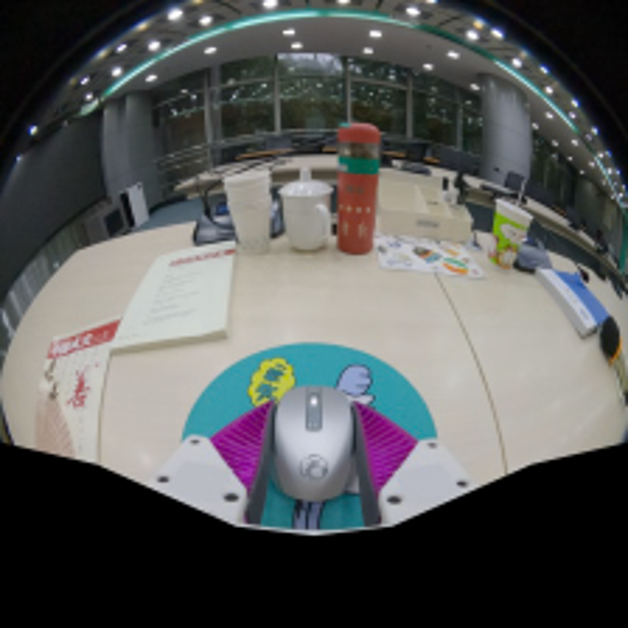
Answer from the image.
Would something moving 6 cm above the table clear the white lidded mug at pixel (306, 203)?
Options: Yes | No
No

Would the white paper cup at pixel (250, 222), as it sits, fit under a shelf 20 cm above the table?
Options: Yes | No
Yes

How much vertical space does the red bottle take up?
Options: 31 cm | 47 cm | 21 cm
21 cm

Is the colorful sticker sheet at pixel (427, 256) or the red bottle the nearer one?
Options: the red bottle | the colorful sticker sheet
the red bottle

